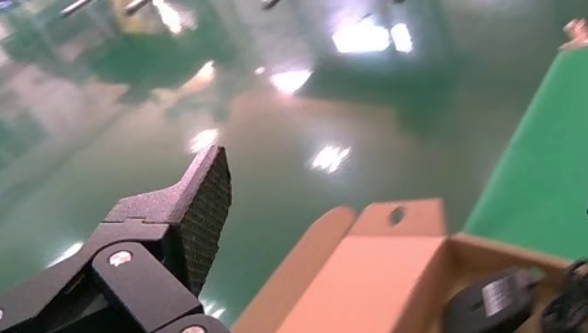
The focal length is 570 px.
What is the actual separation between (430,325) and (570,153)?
0.982 feet

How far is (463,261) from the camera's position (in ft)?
1.988

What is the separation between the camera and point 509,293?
1.692 ft

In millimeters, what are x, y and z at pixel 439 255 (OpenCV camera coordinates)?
(157, 96, 596)

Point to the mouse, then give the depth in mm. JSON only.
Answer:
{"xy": [487, 305], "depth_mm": 528}

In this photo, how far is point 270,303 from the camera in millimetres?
693

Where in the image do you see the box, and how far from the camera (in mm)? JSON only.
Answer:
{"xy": [369, 284], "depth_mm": 621}

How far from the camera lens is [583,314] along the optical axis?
0.472 m

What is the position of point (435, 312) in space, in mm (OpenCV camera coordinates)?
(151, 155, 589)

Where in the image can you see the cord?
[556, 329]

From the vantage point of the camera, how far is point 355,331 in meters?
0.577

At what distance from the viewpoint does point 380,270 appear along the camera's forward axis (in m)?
0.629

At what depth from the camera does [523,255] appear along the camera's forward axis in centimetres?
54.2

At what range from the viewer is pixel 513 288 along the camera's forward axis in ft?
1.694
